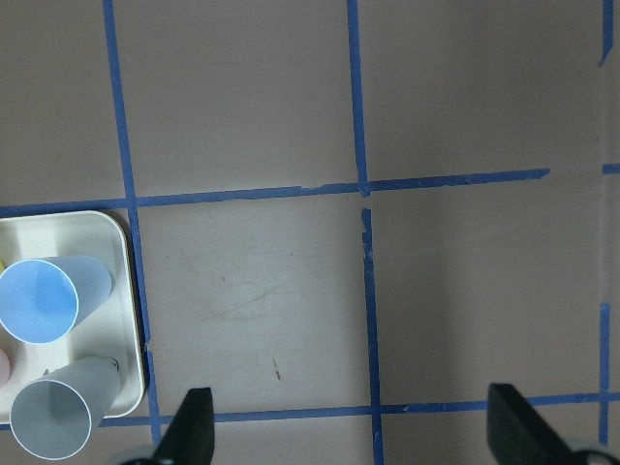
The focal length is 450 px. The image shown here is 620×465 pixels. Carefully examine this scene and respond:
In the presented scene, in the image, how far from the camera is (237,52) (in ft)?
1.46

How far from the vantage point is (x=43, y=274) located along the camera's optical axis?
1.441 ft

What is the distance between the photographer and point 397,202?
45.7 cm

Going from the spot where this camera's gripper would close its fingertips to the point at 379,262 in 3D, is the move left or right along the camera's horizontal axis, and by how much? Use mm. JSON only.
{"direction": "right", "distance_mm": 57}

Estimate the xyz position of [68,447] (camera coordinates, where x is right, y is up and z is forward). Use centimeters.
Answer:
(-22.6, -19.7, 41.4)

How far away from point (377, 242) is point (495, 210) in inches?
4.85

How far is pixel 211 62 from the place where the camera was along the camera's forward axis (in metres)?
0.45

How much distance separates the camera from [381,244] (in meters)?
0.46

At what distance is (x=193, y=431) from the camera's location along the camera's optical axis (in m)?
0.12

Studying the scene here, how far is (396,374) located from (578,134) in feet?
1.00

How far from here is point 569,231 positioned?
0.46 meters

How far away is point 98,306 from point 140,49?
259mm

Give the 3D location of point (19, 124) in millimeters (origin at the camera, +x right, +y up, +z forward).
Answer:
(-300, 113, 459)

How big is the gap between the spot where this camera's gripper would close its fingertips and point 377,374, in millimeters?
337

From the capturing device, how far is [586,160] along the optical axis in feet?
1.47

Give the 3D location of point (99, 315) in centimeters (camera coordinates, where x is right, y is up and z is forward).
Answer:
(-22.7, -8.6, 47.8)

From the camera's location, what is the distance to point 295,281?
1.542 ft

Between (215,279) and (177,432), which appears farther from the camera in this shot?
(215,279)

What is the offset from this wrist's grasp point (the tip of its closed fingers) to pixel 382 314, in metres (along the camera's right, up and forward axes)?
(0.061, -0.027, 0.311)

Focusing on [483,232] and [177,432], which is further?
[483,232]

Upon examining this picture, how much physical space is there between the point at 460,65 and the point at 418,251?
18.8 cm

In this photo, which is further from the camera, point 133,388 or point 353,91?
point 133,388

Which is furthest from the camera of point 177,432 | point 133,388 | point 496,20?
point 133,388

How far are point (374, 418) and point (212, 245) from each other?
255 mm

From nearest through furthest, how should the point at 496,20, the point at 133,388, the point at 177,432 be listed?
1. the point at 177,432
2. the point at 496,20
3. the point at 133,388

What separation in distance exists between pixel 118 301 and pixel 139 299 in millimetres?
22

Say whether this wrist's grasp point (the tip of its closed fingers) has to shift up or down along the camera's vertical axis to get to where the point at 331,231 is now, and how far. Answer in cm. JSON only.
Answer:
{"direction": "up", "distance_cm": 6.1}
